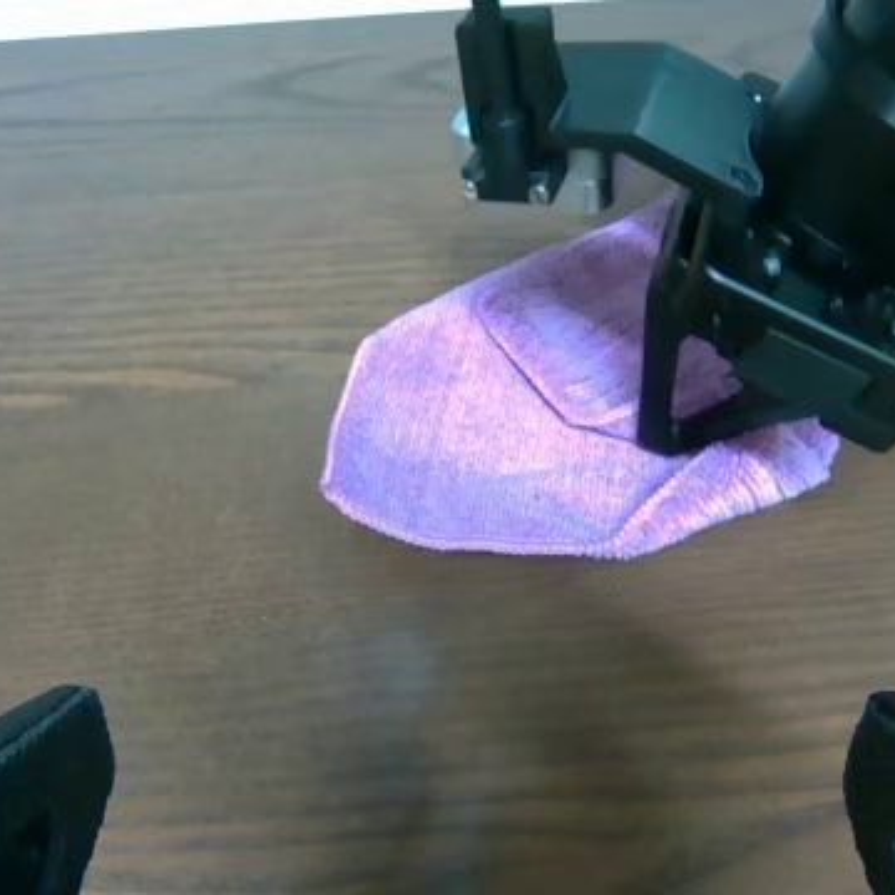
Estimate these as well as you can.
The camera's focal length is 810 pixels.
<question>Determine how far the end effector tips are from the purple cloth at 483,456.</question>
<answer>188 millimeters</answer>
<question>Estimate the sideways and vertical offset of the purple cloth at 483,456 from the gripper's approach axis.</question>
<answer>right: 5 millimeters; down: 53 millimeters</answer>
